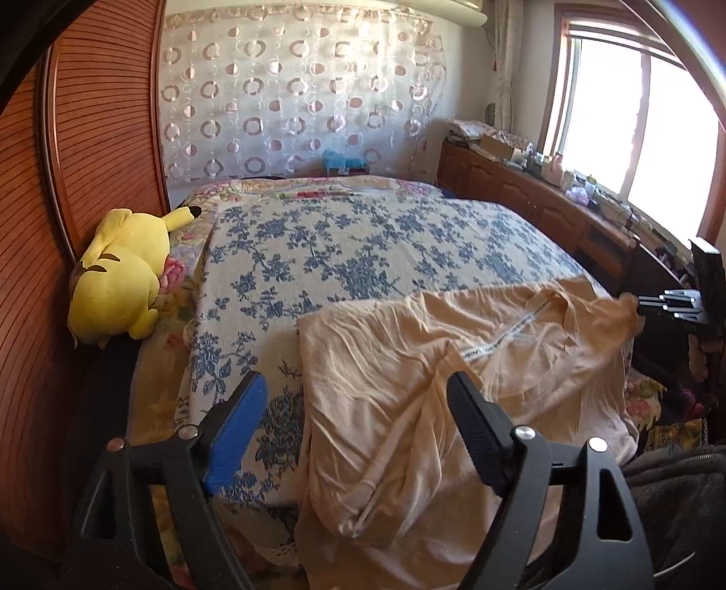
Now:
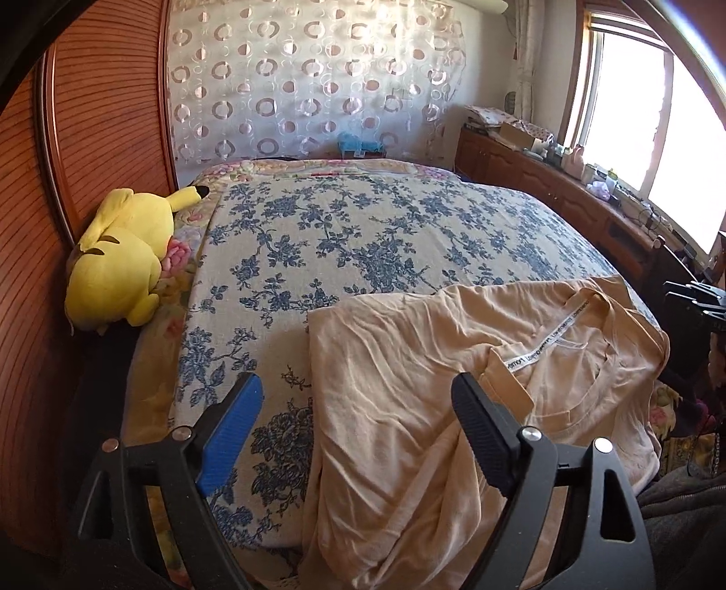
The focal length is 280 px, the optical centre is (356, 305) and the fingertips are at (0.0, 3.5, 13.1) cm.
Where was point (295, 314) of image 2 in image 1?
[287, 319]
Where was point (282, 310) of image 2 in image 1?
[276, 316]
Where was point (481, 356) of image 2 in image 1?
[440, 348]
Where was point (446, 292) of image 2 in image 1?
[412, 297]
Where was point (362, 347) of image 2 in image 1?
[341, 341]
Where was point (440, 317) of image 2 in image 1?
[405, 318]
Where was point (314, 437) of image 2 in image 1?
[304, 412]
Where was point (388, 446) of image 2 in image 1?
[363, 417]
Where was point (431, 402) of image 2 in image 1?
[398, 384]
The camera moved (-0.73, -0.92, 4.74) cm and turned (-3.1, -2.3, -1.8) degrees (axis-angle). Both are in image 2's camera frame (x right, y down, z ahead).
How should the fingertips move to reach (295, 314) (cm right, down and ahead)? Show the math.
Match in image 1: (287, 319)
Lens distortion: small
Corrected for the turn = (287, 319) rotated by (3.1, 2.3, 1.8) degrees = (299, 302)
Disparity in y = 302 - 314 = -12 px
Pixels from centre = 302 - 305 = -3 px
Depth = (focal length × move down - pixels from centre × move ahead) / disparity = (280 × (-0.92) - (-3) × 4.74) / (-12) = (-257.6 - (-14.22)) / (-12) = -243.38 / (-12) = 20.3 cm
Right of the camera = (x - centre x) × depth / focal length = (295 - 356) × 20.3 / 280 = -4.4 cm
Down from the camera = (y - centre y) × depth / focal length = (314 - 305) × 20.3 / 280 = 0.7 cm
From the fingertips = (right, down, depth) - fingertips = (-4.4, 0.7, 20.3) - (0.0, 3.5, 13.1) = (-4.4, -2.8, 7.2) cm
If I closed now, would that point be between the fingertips? no
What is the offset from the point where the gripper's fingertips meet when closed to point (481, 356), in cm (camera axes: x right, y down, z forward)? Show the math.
Match in image 1: (440, 348)
Lens distortion: too large to triangulate
Estimated depth ≈ 18.4 cm
Right of the camera ≈ 8.9 cm
Down from the camera ≈ 3.6 cm
From the fingertips = (right, down, depth) - fingertips = (8.9, 3.6, 18.4) - (0.0, 3.5, 13.1) = (8.9, 0.1, 5.3) cm
If I closed now, would that point be between the fingertips? no
